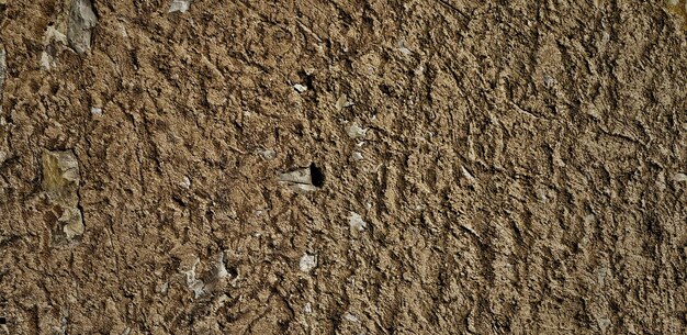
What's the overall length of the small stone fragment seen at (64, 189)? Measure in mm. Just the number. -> 83
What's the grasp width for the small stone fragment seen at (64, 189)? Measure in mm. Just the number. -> 31
